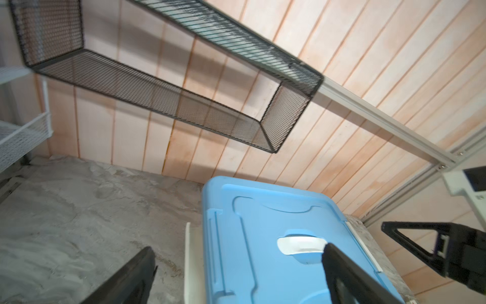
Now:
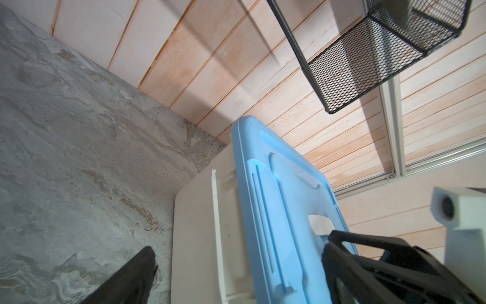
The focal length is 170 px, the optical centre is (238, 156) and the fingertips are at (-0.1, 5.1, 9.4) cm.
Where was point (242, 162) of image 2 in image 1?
[203, 212]
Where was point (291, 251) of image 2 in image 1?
[243, 269]
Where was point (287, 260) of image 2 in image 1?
[235, 275]
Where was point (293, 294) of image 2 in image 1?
[228, 296]
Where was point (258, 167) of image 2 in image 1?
[216, 213]
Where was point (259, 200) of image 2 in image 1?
[212, 236]
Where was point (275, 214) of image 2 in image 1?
[229, 244]
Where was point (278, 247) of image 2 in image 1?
[225, 266]
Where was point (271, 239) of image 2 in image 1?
[220, 261]
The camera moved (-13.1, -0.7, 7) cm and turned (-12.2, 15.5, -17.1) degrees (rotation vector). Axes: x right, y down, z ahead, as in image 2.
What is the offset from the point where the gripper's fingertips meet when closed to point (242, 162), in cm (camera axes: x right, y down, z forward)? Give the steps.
Same point in image 1: (203, 212)
Lens distortion: small
With the camera's turn undone = (203, 212) rotated by (12.2, -15.5, 17.1) degrees = (143, 158)
Shift in x = 143 − 242 = -99 px
Pixels from centre = 143 − 238 = -95 px
Depth = (focal length × move right − pixels from centre × move ahead) / shift = (170 × (-13.1) − (-95) × 7) / (-99) = (-2227 − (-665)) / (-99) = -1562 / (-99) = 15.8 cm
Right of the camera = (x − centre x) × depth / focal length = (242 − 238) × 15.8 / 170 = 0.4 cm
Down from the camera = (y − centre y) × depth / focal length = (162 − 156) × 15.8 / 170 = 0.6 cm
Offset = (right, down, depth) − fingertips = (0.4, 0.6, 15.8) − (-0.1, 5.1, 9.4) = (0.5, -4.5, 6.4) cm
Between the fingers? no
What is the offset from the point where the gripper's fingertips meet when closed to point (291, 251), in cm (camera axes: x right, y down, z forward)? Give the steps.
Same point in image 1: (243, 269)
Lens distortion: small
With the camera's turn undone = (243, 269) rotated by (12.2, -15.5, 17.1) degrees = (172, 217)
Shift in x = 172 − 291 = -119 px
Pixels from centre = 172 − 238 = -66 px
Depth = (focal length × move right − pixels from centre × move ahead) / shift = (170 × (-13.1) − (-66) × 7) / (-119) = (-2227 − (-462)) / (-119) = -1765 / (-119) = 14.8 cm
Right of the camera ≈ 4.7 cm
Down from the camera ≈ 7.7 cm
Offset = (right, down, depth) − fingertips = (4.7, 7.7, 14.8) − (-0.1, 5.1, 9.4) = (4.8, 2.6, 5.4) cm
Between the fingers? no
